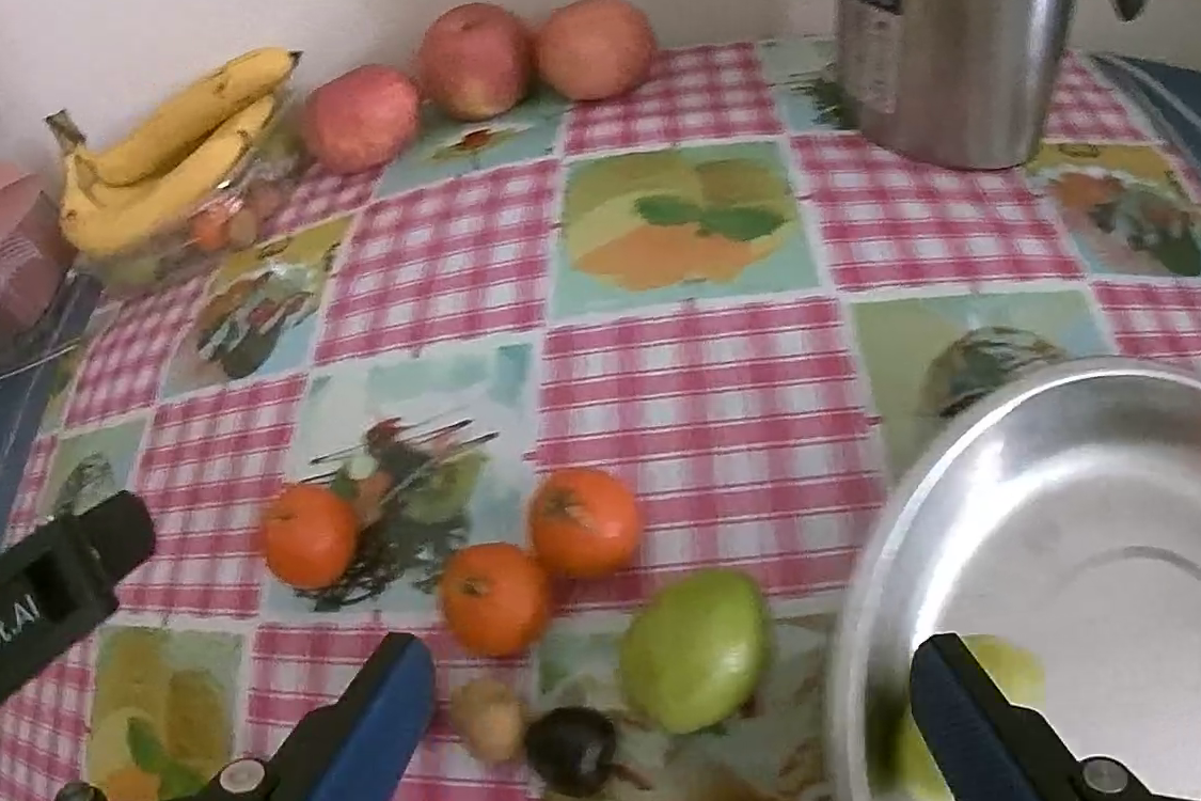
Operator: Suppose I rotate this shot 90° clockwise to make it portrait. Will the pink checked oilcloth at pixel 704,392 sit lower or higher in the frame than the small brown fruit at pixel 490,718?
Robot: lower
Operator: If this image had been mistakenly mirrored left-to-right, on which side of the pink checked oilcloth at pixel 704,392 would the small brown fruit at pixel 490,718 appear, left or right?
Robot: right
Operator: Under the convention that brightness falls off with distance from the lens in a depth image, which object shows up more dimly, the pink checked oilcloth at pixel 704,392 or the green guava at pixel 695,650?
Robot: the pink checked oilcloth
